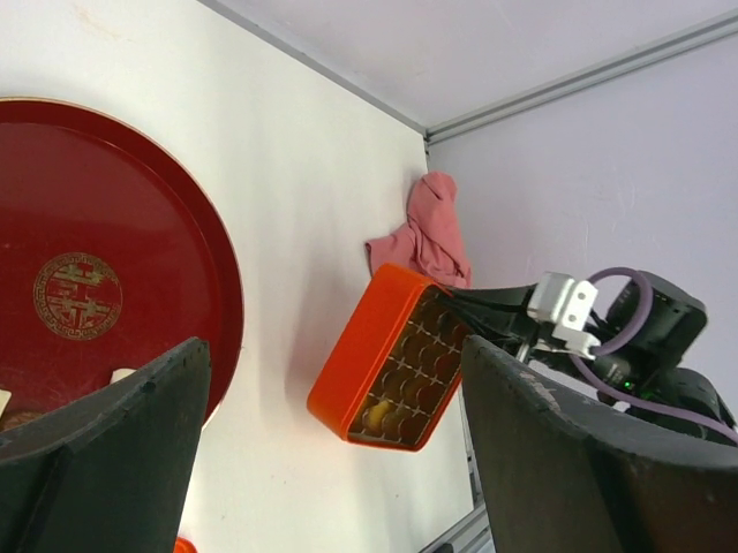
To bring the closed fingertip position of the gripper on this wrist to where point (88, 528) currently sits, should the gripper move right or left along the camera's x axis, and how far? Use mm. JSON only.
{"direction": "left", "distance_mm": 32}

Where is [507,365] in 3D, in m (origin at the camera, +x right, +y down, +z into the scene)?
(0.031, 0.020, 0.115)

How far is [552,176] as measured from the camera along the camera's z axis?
0.931m

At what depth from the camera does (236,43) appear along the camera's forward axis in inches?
23.32

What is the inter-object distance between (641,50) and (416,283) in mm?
657

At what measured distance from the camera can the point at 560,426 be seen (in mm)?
84

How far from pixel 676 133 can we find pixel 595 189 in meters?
0.143

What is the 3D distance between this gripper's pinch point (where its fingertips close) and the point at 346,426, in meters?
0.362

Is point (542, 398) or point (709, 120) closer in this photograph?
point (542, 398)

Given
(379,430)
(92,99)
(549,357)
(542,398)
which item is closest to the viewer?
(542,398)

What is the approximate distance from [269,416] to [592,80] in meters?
0.789

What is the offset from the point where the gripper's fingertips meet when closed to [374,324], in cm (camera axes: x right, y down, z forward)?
(1.5, 2.9, 35.4)

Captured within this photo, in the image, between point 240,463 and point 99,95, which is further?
point 240,463

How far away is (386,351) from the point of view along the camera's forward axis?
0.491 m

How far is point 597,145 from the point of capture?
0.891 meters

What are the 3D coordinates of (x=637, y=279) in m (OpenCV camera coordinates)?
(0.241, 0.003, 0.463)

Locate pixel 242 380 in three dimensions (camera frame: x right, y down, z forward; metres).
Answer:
(-0.131, 0.107, 0.506)

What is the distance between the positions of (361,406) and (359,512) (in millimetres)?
211

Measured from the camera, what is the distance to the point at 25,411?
32.4 cm

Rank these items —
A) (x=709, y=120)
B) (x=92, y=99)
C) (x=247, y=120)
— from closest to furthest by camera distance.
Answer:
(x=92, y=99), (x=247, y=120), (x=709, y=120)

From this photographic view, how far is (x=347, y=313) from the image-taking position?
0.680 metres

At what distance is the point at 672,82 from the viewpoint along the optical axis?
2.739 feet

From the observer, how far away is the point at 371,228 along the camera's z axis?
76.8 centimetres

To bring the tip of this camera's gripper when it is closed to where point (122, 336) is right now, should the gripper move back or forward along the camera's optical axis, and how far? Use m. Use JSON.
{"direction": "forward", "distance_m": 0.254}

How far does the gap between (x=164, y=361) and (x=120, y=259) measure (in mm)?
342

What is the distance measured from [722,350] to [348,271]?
587 millimetres

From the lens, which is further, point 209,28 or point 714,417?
point 209,28
